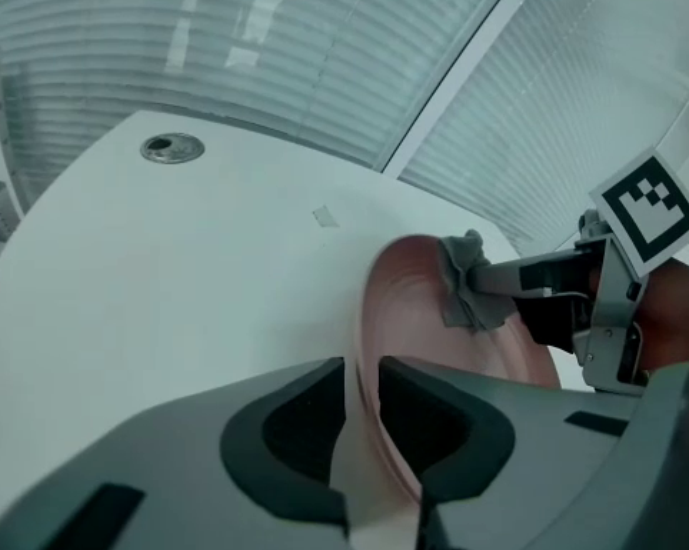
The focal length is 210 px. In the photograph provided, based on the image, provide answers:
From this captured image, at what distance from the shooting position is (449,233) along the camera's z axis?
314mm

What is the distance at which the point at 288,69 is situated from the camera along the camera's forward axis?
211mm

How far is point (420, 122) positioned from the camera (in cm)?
27.8

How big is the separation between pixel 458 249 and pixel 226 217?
8.01 inches

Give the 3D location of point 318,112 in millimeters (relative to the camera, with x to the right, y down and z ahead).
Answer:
(-43, -242, 269)

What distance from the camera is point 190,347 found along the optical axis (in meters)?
0.101

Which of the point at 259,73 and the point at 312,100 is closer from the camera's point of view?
the point at 259,73

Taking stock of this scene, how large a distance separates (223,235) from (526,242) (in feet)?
3.110

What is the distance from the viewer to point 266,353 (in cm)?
11.9

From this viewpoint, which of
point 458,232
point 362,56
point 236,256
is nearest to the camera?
point 236,256

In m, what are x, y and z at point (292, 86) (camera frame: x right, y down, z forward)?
(-0.077, -0.260, 0.233)

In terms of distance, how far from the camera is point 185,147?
17.2cm

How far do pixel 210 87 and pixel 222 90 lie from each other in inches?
0.66

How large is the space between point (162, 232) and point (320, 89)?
0.279 meters

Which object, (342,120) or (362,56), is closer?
(362,56)

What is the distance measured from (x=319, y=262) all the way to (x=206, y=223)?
0.304 feet

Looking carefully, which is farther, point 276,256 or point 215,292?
point 276,256

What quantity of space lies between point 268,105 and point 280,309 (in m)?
0.295

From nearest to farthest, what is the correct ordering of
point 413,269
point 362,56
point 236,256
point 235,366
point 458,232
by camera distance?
point 235,366 → point 236,256 → point 413,269 → point 362,56 → point 458,232

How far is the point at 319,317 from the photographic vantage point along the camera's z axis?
0.147m

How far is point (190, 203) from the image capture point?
0.147 metres

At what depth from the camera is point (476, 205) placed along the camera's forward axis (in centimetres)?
47.2

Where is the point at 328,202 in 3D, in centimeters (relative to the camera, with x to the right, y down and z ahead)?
(-1.8, -7.9, 22.4)
